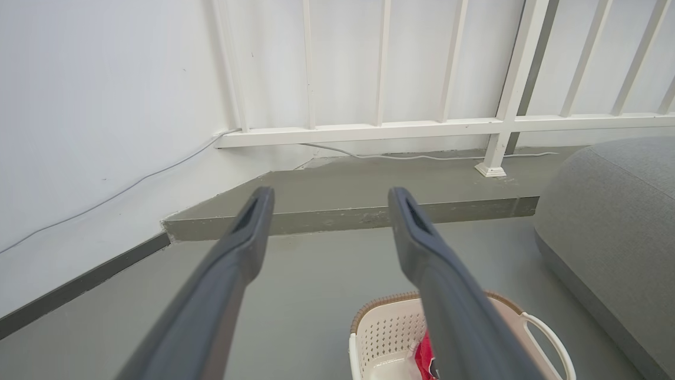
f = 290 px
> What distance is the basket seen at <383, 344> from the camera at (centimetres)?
About 53 centimetres
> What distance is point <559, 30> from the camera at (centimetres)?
About 93 centimetres
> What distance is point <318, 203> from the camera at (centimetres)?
About 84 centimetres
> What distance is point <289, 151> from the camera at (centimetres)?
About 103 centimetres
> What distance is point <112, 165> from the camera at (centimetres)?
About 61 centimetres
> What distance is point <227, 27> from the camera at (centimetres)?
About 66 centimetres
